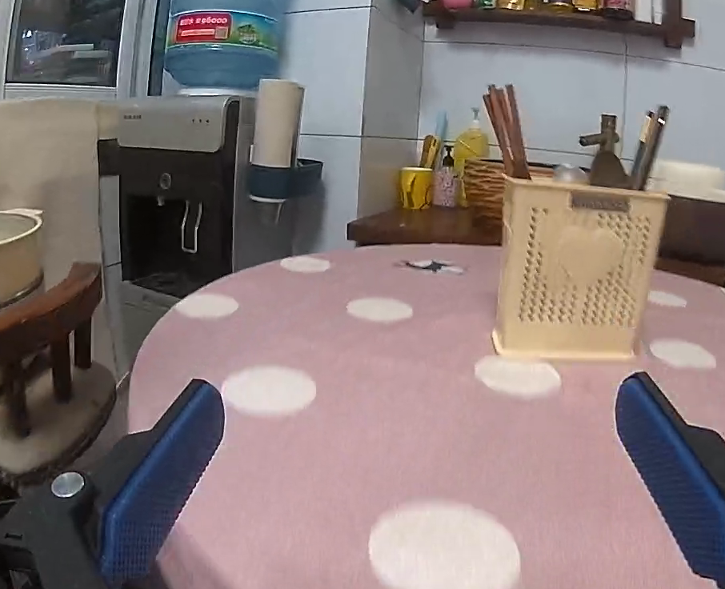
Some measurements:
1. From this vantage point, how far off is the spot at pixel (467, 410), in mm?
approximately 332 mm
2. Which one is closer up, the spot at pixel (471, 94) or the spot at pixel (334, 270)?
the spot at pixel (334, 270)
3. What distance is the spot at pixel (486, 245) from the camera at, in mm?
approximately 925 mm
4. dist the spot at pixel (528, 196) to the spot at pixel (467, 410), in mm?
approximately 172 mm
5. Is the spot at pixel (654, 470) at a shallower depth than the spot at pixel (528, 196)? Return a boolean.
true
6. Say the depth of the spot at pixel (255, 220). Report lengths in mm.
approximately 996 mm
